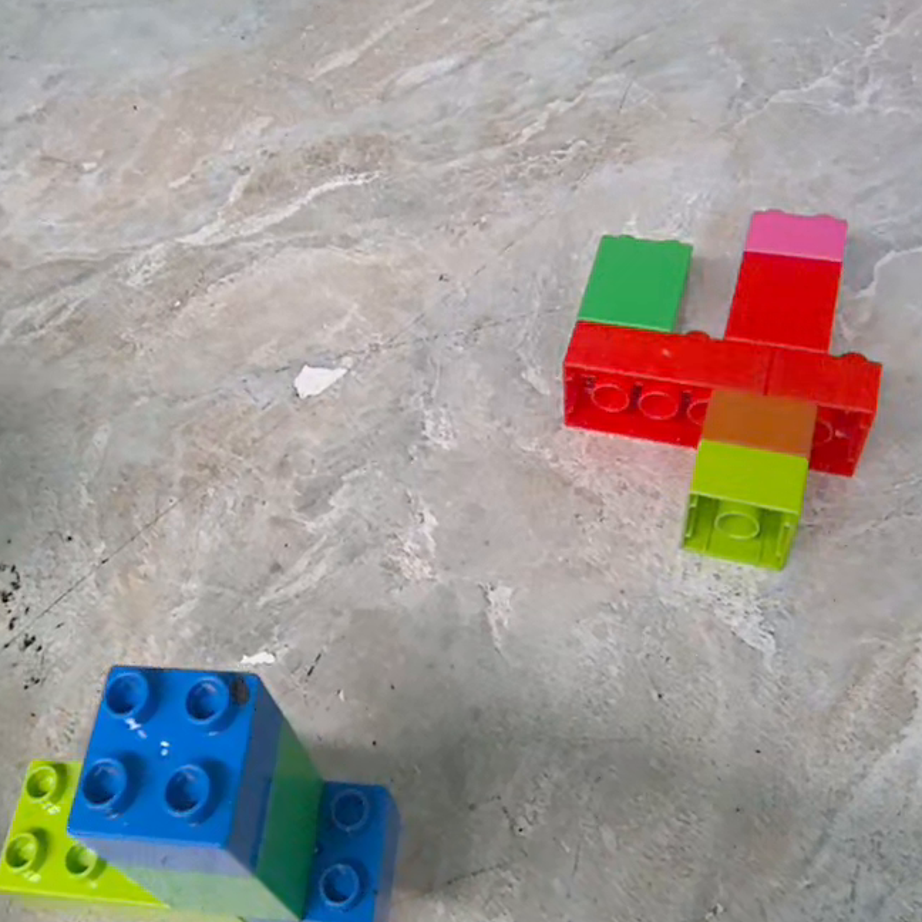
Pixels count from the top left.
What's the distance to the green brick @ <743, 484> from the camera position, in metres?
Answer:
about 0.294 m
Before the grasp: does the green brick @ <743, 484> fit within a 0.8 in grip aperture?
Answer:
no
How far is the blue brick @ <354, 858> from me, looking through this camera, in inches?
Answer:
about 8.9 in
